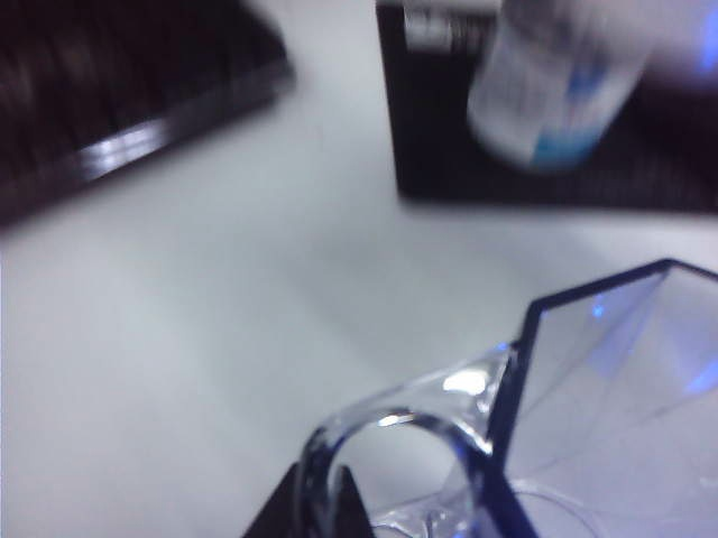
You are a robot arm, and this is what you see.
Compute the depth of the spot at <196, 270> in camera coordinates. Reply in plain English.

The spot at <196, 270> sits about 23.8 centimeters away.

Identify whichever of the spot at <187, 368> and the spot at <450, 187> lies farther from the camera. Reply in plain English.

The spot at <450, 187> is more distant.

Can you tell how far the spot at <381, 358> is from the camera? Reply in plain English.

The depth is 22.9 centimeters.

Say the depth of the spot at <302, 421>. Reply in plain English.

About 20.8 centimeters.

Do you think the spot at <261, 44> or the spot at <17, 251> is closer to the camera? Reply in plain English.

The spot at <17, 251> is nearer.

